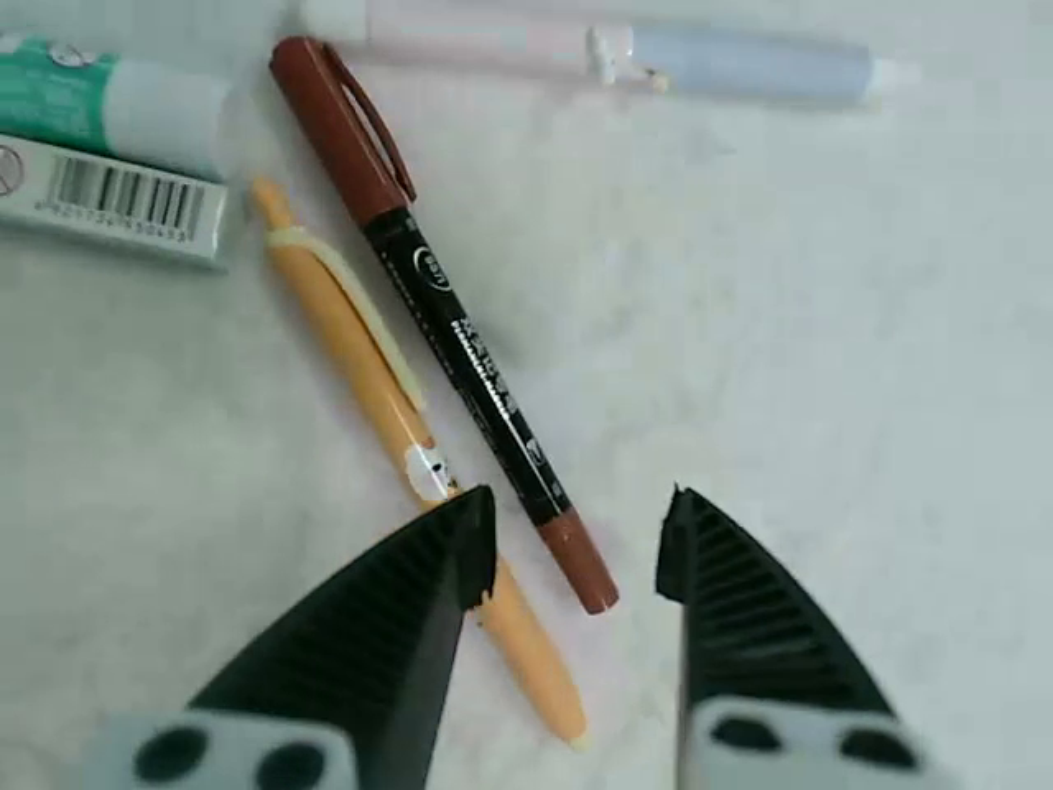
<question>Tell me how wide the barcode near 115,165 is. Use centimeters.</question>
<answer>1.1</answer>
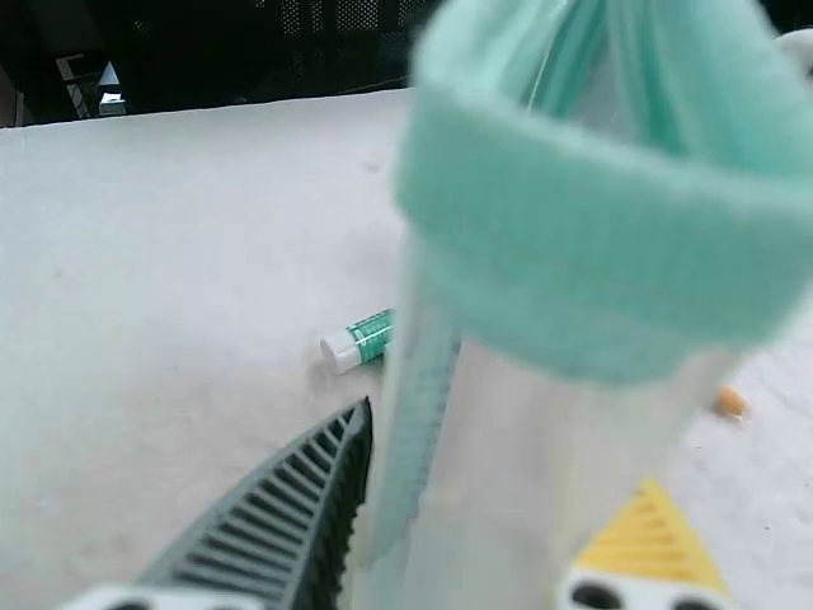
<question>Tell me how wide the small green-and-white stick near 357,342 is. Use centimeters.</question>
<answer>2.1</answer>
